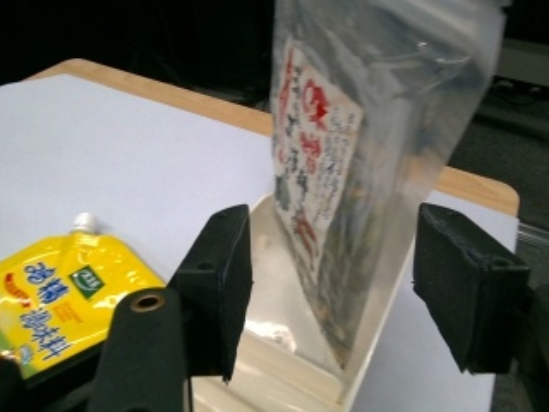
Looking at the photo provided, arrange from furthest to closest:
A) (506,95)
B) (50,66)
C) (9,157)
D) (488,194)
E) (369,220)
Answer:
(506,95)
(50,66)
(9,157)
(488,194)
(369,220)

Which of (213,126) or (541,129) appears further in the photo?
(541,129)

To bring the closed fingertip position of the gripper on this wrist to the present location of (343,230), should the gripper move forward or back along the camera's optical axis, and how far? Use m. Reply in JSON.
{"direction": "forward", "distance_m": 0.078}

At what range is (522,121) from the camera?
1.650 m

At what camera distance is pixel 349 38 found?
157 millimetres

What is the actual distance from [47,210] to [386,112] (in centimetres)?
40.7

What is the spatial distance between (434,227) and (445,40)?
63 millimetres

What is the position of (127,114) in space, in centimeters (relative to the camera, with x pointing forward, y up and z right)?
(55.3, 13.3, -21.0)

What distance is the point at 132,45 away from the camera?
158.5 cm

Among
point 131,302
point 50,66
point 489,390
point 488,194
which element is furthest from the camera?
point 50,66

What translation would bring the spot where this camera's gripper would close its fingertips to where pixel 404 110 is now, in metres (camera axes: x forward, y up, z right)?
(0.015, 0.040, 0.028)

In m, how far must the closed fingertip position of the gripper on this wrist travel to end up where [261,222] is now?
0.244

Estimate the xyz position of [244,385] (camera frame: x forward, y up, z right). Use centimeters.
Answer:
(25.9, -12.4, -2.0)

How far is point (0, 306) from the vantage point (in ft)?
1.066

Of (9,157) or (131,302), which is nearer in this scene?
(131,302)

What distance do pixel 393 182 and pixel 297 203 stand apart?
0.103 metres

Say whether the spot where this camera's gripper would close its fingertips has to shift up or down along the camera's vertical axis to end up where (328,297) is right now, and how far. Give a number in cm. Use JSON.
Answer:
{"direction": "down", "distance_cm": 4.9}

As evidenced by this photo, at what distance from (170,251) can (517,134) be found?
1.724m

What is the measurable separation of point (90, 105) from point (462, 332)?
0.615 metres

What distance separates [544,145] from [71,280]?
1.817 meters

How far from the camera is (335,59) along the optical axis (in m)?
0.170

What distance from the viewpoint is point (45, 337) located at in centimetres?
30.5

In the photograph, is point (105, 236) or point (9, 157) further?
point (9, 157)

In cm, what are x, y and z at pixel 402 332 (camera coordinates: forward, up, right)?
(30.7, -10.6, 10.8)

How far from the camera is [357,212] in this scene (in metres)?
0.174

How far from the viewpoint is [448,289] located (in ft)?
0.258

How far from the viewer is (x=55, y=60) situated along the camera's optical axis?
140.9 cm
